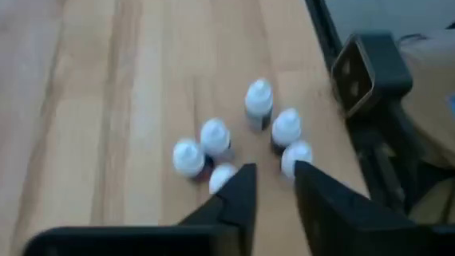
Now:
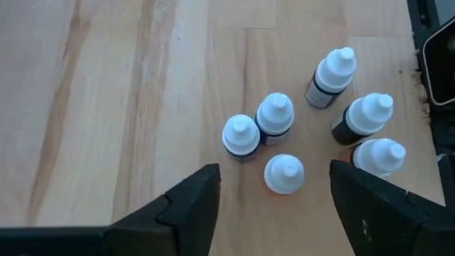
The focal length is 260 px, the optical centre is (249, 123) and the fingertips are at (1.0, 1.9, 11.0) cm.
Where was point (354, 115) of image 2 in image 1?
[275, 131]
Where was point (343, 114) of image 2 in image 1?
[270, 132]
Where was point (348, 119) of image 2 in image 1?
[273, 135]
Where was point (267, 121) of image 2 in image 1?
[206, 143]
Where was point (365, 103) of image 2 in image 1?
[278, 120]
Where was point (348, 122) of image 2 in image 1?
[273, 137]
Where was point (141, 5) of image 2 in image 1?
[107, 67]
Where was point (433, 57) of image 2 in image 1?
[338, 79]
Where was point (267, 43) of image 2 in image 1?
[211, 85]
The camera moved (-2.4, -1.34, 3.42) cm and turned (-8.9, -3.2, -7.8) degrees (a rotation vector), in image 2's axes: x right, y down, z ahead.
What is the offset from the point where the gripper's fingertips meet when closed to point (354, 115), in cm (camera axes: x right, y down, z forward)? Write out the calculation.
Match in image 1: (275, 131)
Lens distortion: small
Corrected for the turn = (275, 131) rotated by (8.9, 3.2, 7.8) degrees = (291, 95)
Disparity in x = 291 - 354 = -63 px
Pixels from centre = 291 - 249 = 42 px
Depth = (focal length * move right - pixels from centre * move ahead) / disparity = (260 * (-2.4) - 42 * 3.42) / (-63) = (-624 - 143.64) / (-63) = -767.64 / (-63) = 12.2 cm
Right of the camera = (x - centre x) * depth / focal length = (354 - 249) * 12.2 / 260 = 4.9 cm
Down from the camera = (y - centre y) * depth / focal length = (115 - 123) * 12.2 / 260 = -0.4 cm
From the fingertips = (right, down, depth) - fingertips = (4.9, -0.4, 12.2) - (1.0, 1.9, 11.0) = (3.9, -2.3, 1.2) cm
Between the fingers? no
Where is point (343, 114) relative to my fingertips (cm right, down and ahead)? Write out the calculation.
Match in image 1: (270, 132)
Lens distortion: small
Corrected for the turn = (270, 132) rotated by (8.9, 3.2, 7.8) degrees = (286, 95)
Disparity in x = 286 - 343 = -57 px
Pixels from centre = 286 - 249 = 37 px
Depth = (focal length * move right - pixels from centre * move ahead) / disparity = (260 * (-2.4) - 37 * 3.42) / (-57) = (-624 - 126.54) / (-57) = -750.54 / (-57) = 13.2 cm
Right of the camera = (x - centre x) * depth / focal length = (343 - 249) * 13.2 / 260 = 4.8 cm
Down from the camera = (y - centre y) * depth / focal length = (114 - 123) * 13.2 / 260 = -0.5 cm
From the fingertips = (right, down, depth) - fingertips = (4.8, -0.5, 13.2) - (1.0, 1.9, 11.0) = (3.8, -2.4, 2.2) cm
Between the fingers? no
